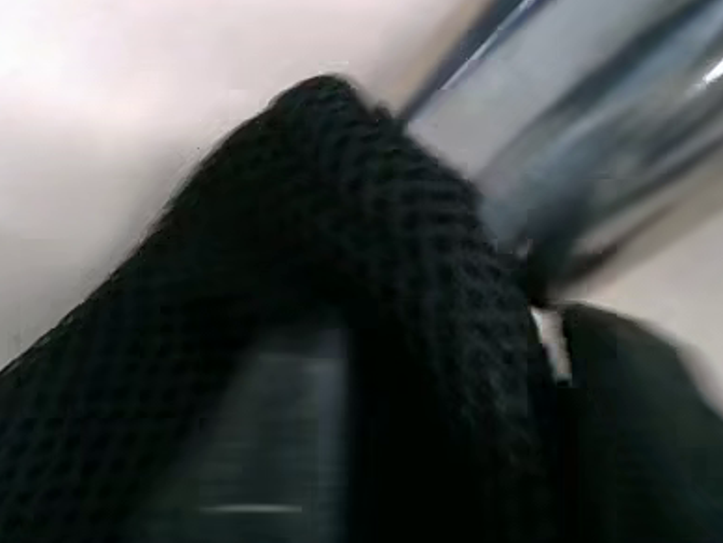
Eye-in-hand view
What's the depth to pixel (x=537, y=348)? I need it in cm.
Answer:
Approximately 7.1 cm
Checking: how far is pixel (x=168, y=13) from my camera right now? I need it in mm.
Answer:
Approximately 145 mm
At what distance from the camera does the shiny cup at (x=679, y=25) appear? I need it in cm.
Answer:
Approximately 7.5 cm
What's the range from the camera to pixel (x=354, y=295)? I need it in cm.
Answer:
Approximately 7.2 cm
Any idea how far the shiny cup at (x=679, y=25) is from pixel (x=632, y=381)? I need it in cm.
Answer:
Approximately 3.8 cm
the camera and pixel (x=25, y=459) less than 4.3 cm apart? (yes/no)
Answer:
No
